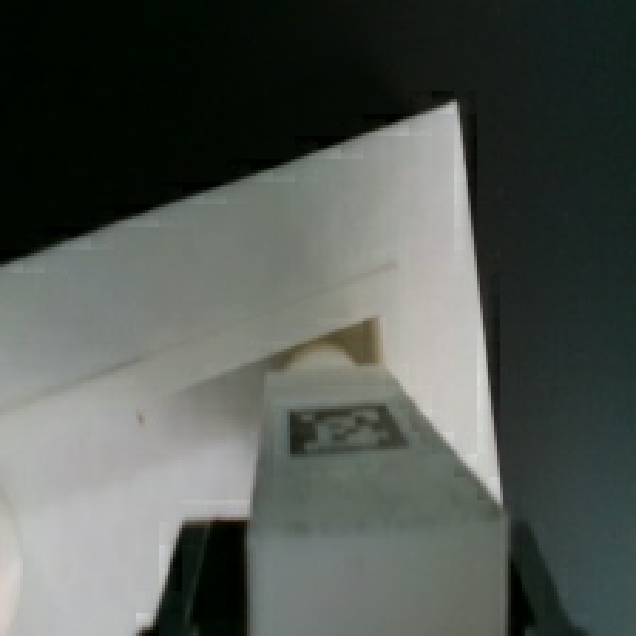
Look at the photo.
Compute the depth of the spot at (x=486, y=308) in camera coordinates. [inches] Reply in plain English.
The spot at (x=486, y=308) appears at a camera distance of 5.8in.
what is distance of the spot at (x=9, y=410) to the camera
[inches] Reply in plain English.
From the look of it, the spot at (x=9, y=410) is 4.5in from the camera.
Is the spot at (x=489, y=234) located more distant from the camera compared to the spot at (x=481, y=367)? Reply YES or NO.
YES
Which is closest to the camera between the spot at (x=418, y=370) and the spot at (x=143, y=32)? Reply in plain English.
Between the spot at (x=418, y=370) and the spot at (x=143, y=32), the one more in the foreground is the spot at (x=418, y=370).
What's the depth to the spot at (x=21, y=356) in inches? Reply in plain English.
In this image, the depth of the spot at (x=21, y=356) is roughly 4.5in.
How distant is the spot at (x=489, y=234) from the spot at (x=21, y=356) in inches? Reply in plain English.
The spot at (x=489, y=234) lies at a distance from the spot at (x=21, y=356) of about 5.4in.
